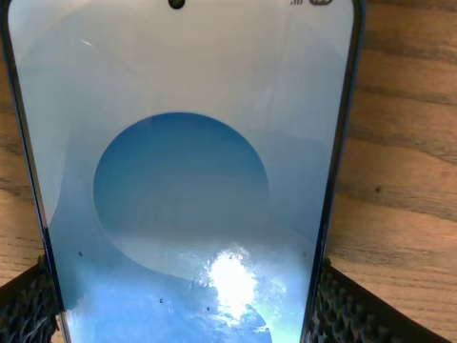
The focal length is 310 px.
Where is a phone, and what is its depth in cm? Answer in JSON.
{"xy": [184, 95], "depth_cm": 6.7}
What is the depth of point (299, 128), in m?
0.069
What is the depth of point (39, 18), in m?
0.062
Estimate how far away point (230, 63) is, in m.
0.064
